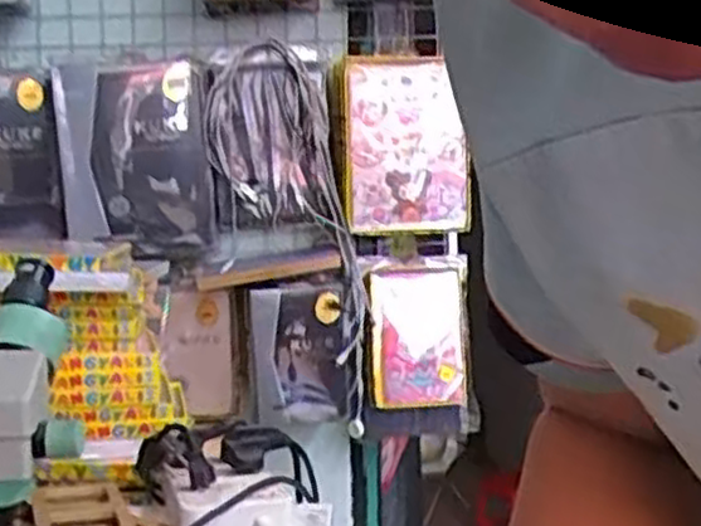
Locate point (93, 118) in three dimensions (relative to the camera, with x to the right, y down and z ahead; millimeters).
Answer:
(-380, -213, 1355)

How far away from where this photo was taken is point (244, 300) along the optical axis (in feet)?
4.495

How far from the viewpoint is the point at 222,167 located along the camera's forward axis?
1.397 metres

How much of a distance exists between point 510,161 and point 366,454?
1325 mm

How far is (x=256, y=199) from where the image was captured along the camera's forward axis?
1432mm

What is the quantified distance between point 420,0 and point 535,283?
4.723 feet

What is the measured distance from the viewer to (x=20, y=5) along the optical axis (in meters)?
1.357

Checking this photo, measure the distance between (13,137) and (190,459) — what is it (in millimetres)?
719

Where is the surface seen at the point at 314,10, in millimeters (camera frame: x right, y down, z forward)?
(-60, -412, 1501)

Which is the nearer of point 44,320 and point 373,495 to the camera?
point 44,320

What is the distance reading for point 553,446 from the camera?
445 mm

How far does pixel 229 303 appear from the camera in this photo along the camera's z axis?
1.430m

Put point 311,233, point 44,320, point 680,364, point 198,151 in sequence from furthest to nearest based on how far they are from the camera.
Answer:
point 311,233, point 198,151, point 44,320, point 680,364

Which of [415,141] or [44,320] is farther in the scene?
[415,141]

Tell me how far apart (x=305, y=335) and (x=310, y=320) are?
2.6cm

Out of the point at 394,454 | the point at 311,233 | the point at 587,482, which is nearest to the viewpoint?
the point at 587,482

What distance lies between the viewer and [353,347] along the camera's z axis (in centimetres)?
141.5

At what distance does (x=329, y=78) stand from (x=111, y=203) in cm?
38.8

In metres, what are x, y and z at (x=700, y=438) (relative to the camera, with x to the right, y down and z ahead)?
(0.123, 0.062, 0.328)

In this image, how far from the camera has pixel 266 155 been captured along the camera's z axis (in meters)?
1.431

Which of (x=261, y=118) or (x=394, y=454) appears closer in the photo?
(x=261, y=118)

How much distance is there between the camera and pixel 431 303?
147.9 cm

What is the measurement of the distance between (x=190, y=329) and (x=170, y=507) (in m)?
0.558
